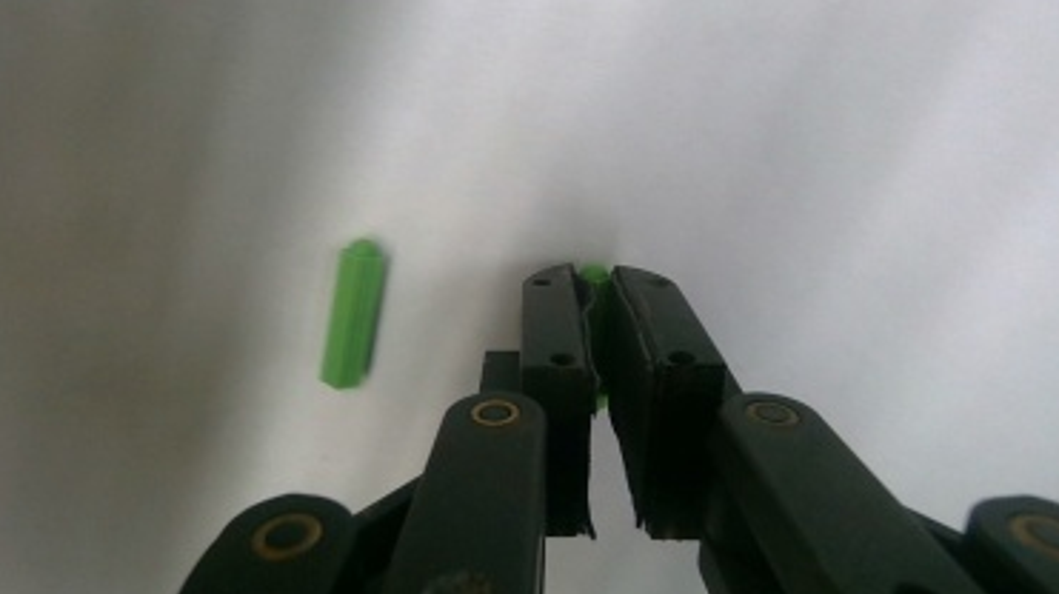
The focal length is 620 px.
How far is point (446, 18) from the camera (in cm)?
9.6
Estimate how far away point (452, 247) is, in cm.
10.8
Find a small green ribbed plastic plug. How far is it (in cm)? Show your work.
Pixel: (361, 261)
Edges: (343, 385), (366, 242)
Span in the image = sqrt((366 - 343)^2 + (385 - 242)^2) = 145 px
Physical span: about 2.6 cm
Distance from the camera = focal length * physical span / span in the image = 620 * 2.6 / 145 = 11.1 cm
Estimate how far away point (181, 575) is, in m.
0.126
